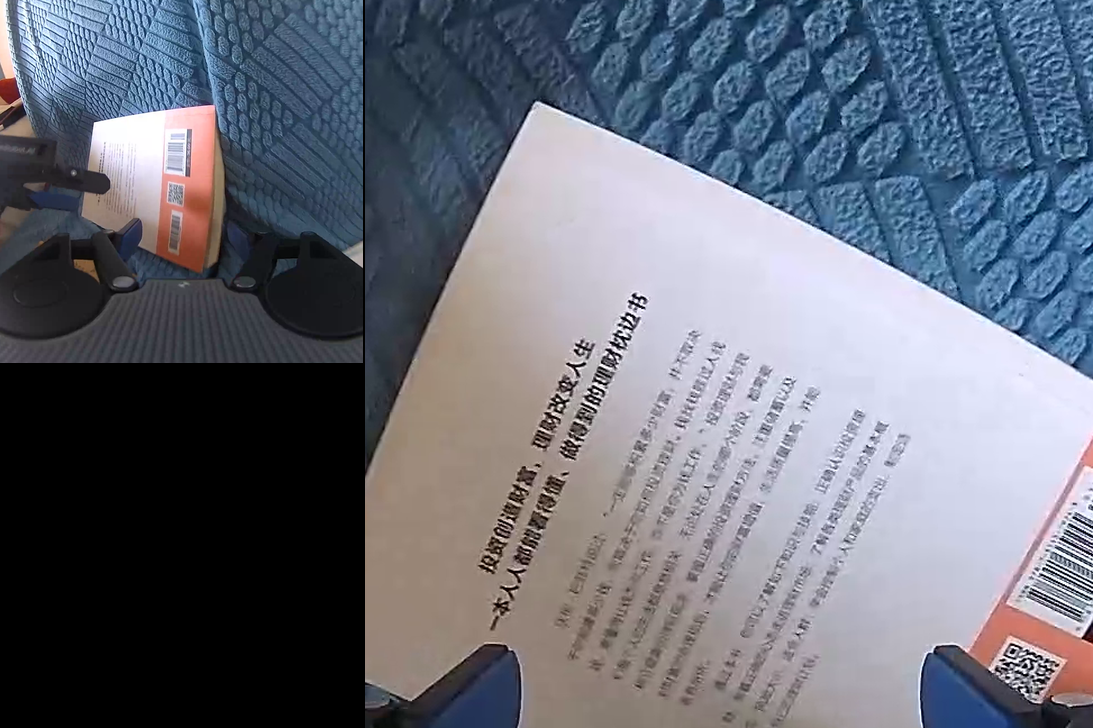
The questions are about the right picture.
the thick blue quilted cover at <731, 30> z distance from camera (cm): 16
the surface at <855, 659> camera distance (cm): 20
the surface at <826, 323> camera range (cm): 19
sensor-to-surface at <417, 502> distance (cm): 19
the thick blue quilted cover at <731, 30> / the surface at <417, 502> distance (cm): 13
